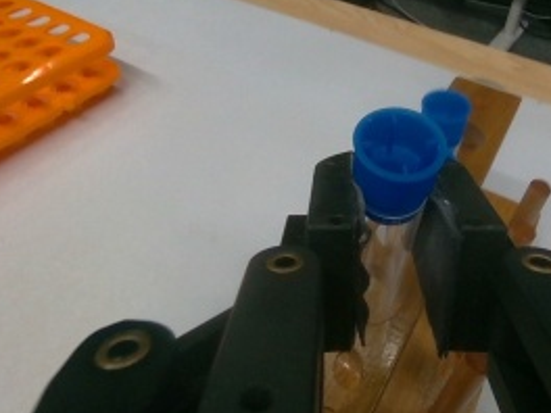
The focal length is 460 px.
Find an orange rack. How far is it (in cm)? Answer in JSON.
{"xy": [5, 63], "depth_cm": 29.6}
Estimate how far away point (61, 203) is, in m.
0.275
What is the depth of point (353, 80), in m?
0.380
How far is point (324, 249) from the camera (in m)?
0.069
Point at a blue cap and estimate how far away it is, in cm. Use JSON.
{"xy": [399, 138], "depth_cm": 7.5}
